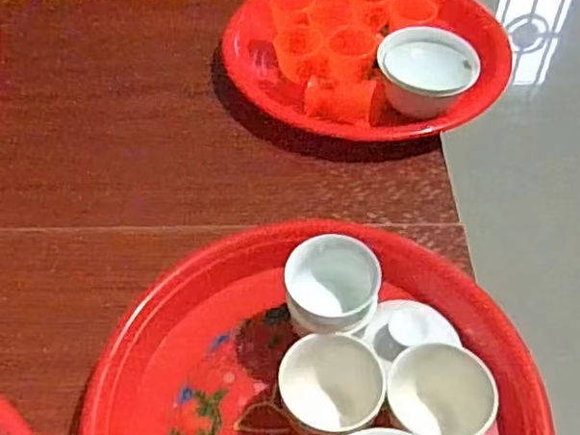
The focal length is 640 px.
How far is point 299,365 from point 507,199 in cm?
162.0

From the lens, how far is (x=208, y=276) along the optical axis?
42.9 centimetres

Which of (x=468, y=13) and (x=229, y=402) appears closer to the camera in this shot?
(x=229, y=402)

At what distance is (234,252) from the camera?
17.12 inches

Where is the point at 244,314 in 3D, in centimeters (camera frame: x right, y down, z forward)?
(-3.0, 6.4, 42.8)

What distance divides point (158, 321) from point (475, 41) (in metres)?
0.367

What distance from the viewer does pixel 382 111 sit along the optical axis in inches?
21.16

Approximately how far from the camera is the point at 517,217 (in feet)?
5.982

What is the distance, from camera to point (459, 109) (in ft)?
1.748

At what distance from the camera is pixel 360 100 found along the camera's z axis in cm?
52.3

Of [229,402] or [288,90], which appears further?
[288,90]

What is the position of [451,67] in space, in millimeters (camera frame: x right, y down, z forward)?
(133, -123, 518)

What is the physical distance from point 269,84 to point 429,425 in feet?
1.006

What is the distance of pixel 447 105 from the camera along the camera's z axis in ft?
1.718

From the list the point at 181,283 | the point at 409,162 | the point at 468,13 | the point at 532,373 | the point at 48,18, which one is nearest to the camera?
the point at 532,373

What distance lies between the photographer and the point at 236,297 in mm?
429

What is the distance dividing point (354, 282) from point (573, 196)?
1466 mm

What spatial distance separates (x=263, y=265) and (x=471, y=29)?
30.2cm

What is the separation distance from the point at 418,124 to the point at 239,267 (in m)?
0.202

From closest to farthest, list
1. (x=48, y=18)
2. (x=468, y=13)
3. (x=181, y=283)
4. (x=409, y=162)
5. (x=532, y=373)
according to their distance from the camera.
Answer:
(x=532, y=373), (x=181, y=283), (x=409, y=162), (x=468, y=13), (x=48, y=18)

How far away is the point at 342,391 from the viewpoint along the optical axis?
0.388 metres

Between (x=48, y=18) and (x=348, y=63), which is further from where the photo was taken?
(x=48, y=18)

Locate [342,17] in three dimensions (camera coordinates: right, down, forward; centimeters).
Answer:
(4.7, -17.6, 55.5)
